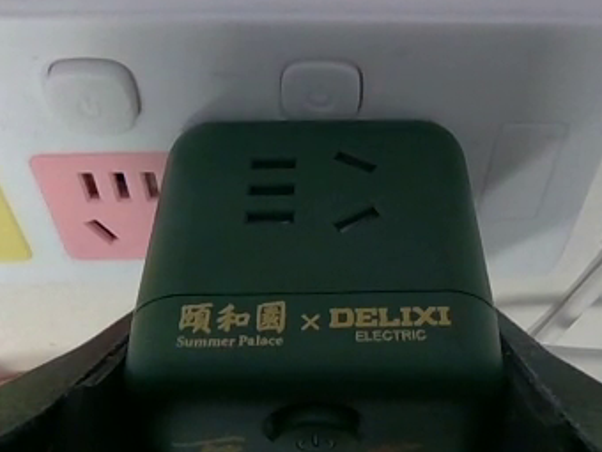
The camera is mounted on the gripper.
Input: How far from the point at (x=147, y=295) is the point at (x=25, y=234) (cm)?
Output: 6.5 centimetres
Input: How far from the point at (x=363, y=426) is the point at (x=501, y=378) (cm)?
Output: 2.2 centimetres
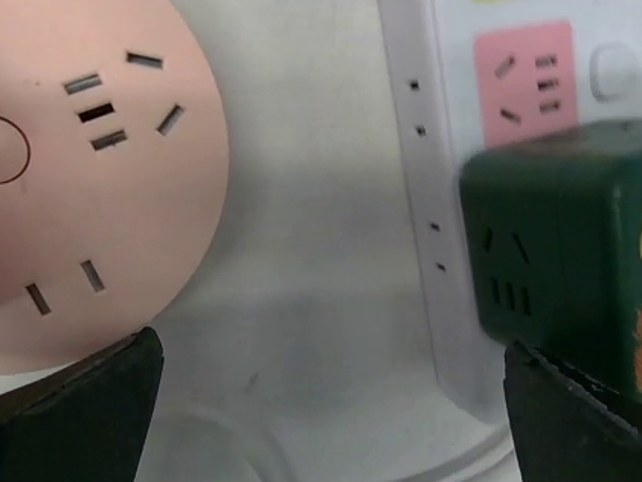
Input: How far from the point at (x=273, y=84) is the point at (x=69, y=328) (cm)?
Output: 8.7 centimetres
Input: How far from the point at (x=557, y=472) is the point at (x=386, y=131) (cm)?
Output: 11.6 centimetres
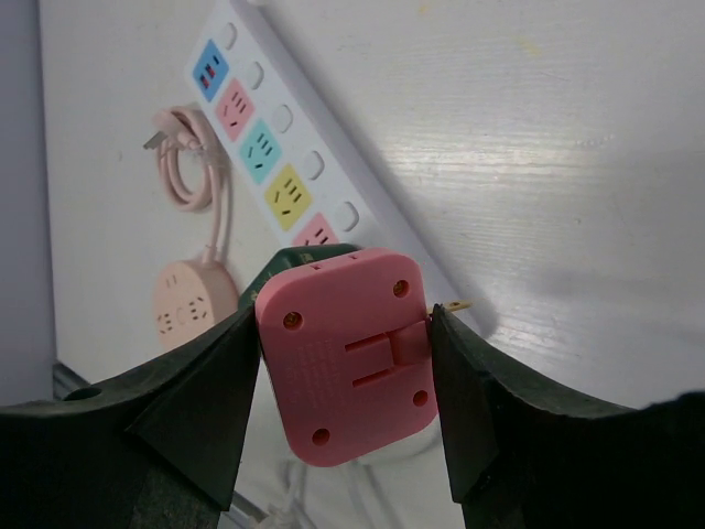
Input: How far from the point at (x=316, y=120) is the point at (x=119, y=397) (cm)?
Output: 23.1 centimetres
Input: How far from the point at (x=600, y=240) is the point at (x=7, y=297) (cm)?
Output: 73.9 centimetres
